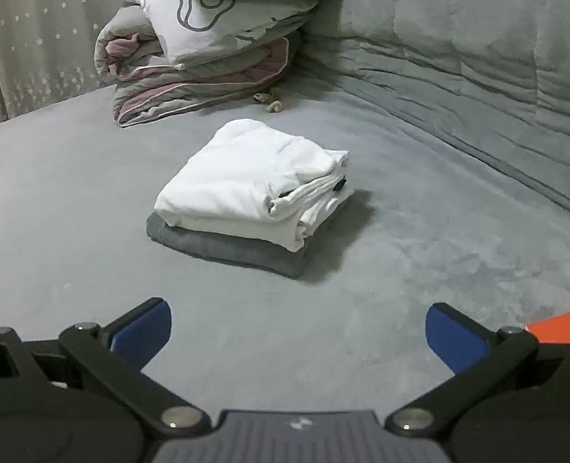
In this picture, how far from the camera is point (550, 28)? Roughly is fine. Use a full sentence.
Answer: The depth at point (550, 28) is 36 cm.
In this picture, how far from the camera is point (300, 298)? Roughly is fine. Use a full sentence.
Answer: The depth at point (300, 298) is 35 cm.
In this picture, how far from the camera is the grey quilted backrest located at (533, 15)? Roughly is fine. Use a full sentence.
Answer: The depth at the grey quilted backrest located at (533, 15) is 38 cm.
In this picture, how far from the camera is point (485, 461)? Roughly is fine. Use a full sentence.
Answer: The depth at point (485, 461) is 5 cm.
